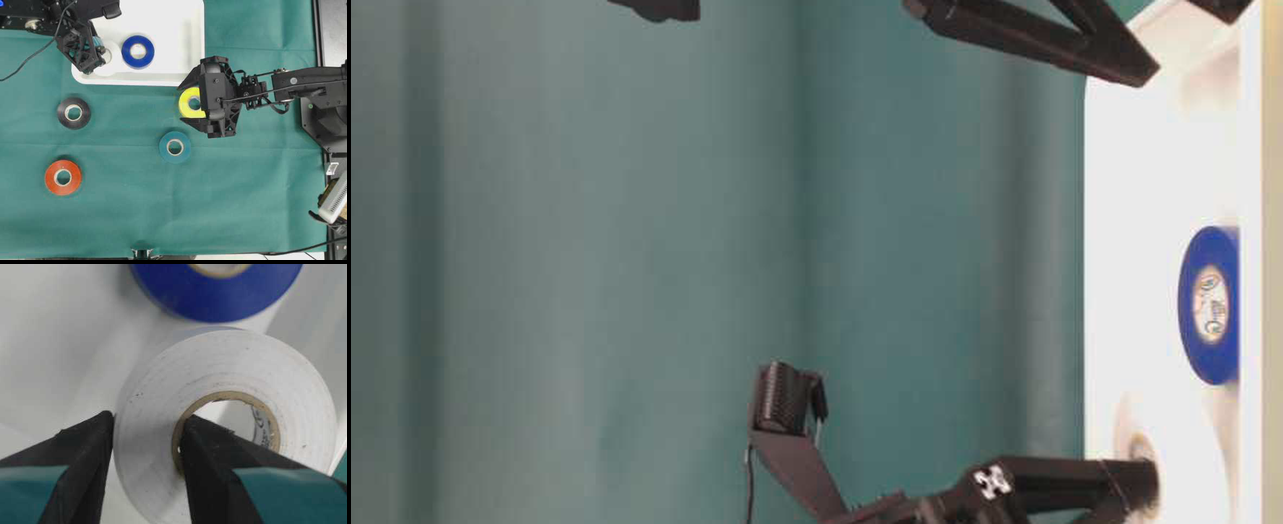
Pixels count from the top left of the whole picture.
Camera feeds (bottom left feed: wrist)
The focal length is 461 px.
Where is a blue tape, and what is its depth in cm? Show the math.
Pixel: (160, 274)
Edge pixels: (136, 280), (294, 280)
Apparent size = 294 - 136 = 158 px
Actual size: about 6.6 cm
Distance from the camera = focal length * actual size / apparent size = 461 * 6.6 / 158 = 19.3 cm
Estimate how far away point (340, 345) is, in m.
0.19
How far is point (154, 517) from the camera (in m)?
0.14
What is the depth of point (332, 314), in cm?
20.4
